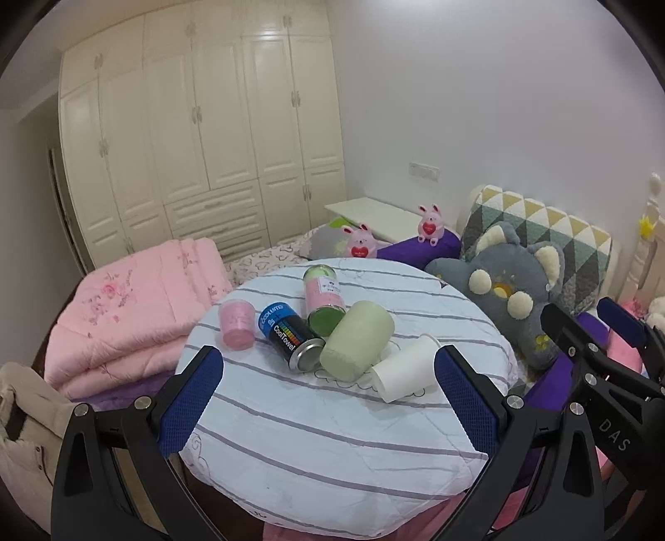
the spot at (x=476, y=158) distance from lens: 40.3 inches
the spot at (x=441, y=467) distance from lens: 7.9 inches
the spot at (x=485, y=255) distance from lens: 32.0 inches
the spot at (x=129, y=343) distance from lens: 25.9 inches
